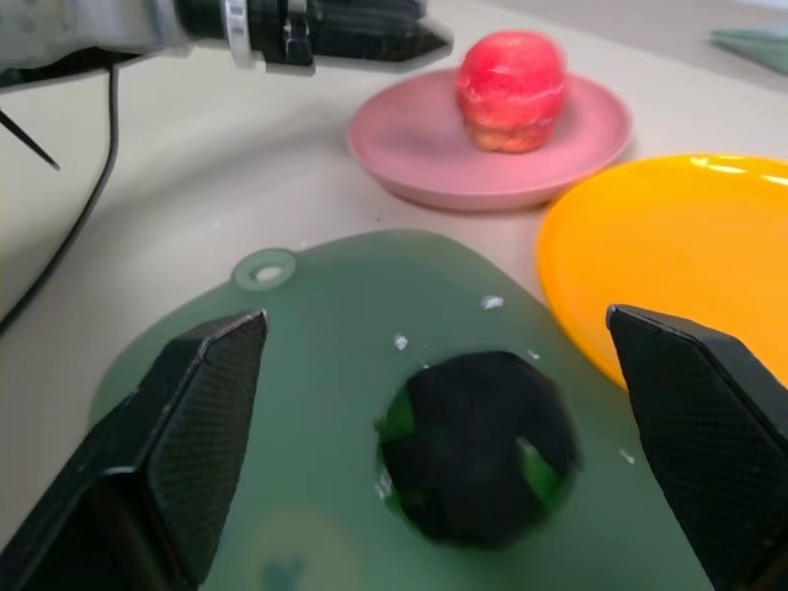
**Question:** In this image, is the ball narrower than 3cm? Reply YES or NO.
**Answer:** NO

**Question:** Tell me the distance from the viewpoint to the ball. No need to be exact.
**Answer:** 14cm

